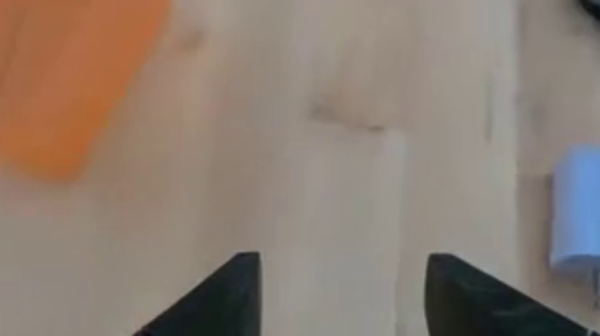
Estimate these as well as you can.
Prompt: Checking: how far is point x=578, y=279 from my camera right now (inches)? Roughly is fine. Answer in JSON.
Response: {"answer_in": 9}

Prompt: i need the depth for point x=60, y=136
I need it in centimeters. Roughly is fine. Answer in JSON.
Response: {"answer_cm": 25}

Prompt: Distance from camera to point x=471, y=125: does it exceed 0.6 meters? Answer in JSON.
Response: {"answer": false}

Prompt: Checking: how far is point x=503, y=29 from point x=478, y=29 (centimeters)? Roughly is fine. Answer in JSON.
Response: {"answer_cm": 1}

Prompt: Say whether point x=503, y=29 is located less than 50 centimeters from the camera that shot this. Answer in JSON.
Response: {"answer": true}

